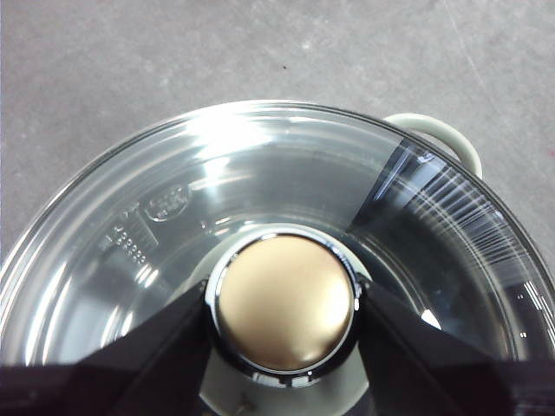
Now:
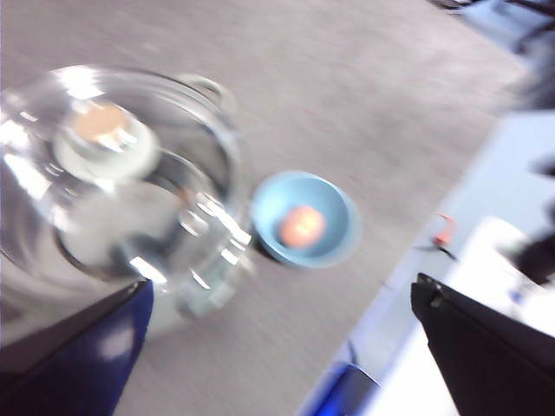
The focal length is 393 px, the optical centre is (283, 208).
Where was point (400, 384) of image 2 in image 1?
out of view
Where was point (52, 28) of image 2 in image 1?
[181, 19]
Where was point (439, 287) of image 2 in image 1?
on the gripper
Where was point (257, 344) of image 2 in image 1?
out of view
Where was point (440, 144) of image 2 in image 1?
out of view
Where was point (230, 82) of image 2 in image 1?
[421, 100]
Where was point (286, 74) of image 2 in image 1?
[508, 88]
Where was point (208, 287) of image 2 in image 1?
out of view
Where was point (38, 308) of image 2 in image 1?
out of view
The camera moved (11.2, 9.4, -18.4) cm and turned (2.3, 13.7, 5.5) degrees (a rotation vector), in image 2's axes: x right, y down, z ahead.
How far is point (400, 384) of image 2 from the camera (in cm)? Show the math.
In image 1: out of view, so can't triangulate
Depth by eye ≈ 43.3 cm
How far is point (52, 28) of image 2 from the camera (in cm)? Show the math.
In image 1: (181, 19)
Lens distortion: small
With the camera's turn undone = (181, 19) rotated by (-2.3, -13.7, -5.5) degrees = (56, 36)
Shift in y = 36 - 28 = 8 px, too small to triangulate
Depth by eye ≈ 58.2 cm
